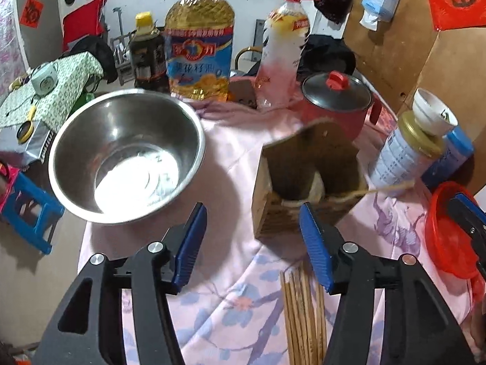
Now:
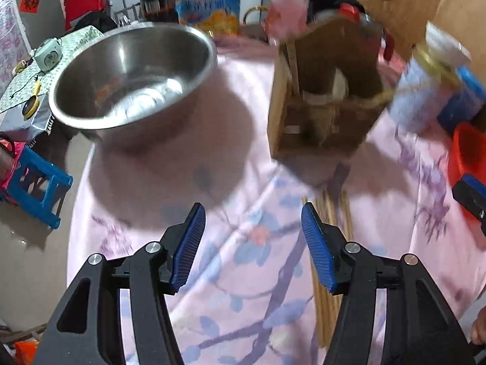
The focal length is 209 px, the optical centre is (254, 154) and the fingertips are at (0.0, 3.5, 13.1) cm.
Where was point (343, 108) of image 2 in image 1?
[319, 207]
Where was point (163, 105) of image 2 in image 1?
[156, 203]
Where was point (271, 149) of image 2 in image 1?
[254, 230]
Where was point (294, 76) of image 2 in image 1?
[273, 188]
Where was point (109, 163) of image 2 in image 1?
[108, 231]
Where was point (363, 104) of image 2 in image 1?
[339, 200]
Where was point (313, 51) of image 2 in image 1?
[293, 152]
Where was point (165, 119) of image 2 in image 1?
[159, 211]
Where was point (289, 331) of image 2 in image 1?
out of view
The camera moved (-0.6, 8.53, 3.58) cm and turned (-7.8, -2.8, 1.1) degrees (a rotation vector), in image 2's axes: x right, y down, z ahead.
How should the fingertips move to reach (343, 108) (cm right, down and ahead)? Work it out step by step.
Same point in image 1: (319, 207)
Lens distortion: too large to triangulate
Estimated depth ≈ 22.7 cm
Right of the camera ≈ 10.6 cm
Down from the camera ≈ -5.4 cm
From the fingertips = (right, down, depth) - fingertips = (10.6, -5.4, 22.7) - (0.0, 3.5, 13.1) = (10.6, -8.9, 9.6) cm
Between the fingers? no
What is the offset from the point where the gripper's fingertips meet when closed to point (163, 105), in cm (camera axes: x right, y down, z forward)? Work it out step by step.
Same point in image 1: (156, 203)
Lens distortion: too large to triangulate
Estimated depth ≈ 20.5 cm
Right of the camera ≈ -9.8 cm
Down from the camera ≈ -5.2 cm
From the fingertips = (right, down, depth) - fingertips = (-9.8, -5.2, 20.5) - (0.0, 3.5, 13.1) = (-9.8, -8.7, 7.4) cm
Between the fingers? no
